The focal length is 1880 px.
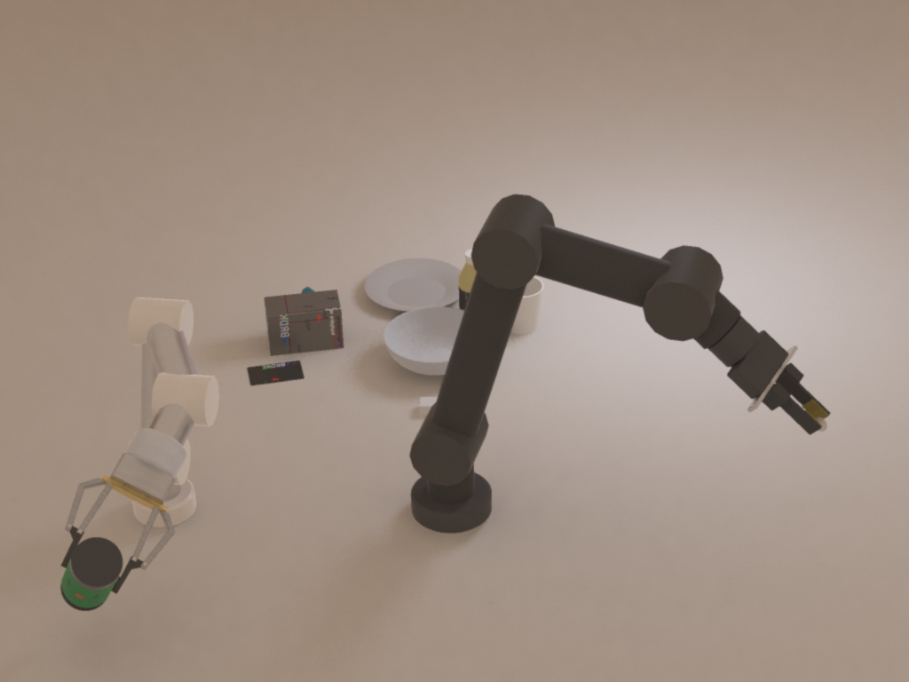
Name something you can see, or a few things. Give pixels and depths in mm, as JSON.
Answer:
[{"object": "plate", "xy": [414, 284], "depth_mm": 3196}, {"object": "bottle", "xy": [91, 574], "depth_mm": 2305}]

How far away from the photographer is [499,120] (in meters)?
3.730

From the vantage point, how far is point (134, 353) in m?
3.042

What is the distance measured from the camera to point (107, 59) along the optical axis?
4.026 meters

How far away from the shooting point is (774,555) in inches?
101.34

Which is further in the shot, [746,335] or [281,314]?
[281,314]

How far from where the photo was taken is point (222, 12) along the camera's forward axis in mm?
4224

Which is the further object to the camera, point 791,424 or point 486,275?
point 791,424

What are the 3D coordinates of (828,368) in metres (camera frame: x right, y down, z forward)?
(0.590, 0.043, 2.958)

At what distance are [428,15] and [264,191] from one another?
86.6cm

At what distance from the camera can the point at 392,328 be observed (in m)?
3.011

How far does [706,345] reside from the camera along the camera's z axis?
2.401 meters

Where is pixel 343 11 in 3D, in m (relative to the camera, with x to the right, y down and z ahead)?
(-0.250, -0.741, 4.215)

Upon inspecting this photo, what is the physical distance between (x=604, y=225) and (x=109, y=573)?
4.439 ft

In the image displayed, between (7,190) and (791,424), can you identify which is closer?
(791,424)

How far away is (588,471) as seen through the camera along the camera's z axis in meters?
2.746

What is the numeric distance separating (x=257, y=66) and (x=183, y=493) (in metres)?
1.534

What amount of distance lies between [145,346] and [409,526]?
447 mm
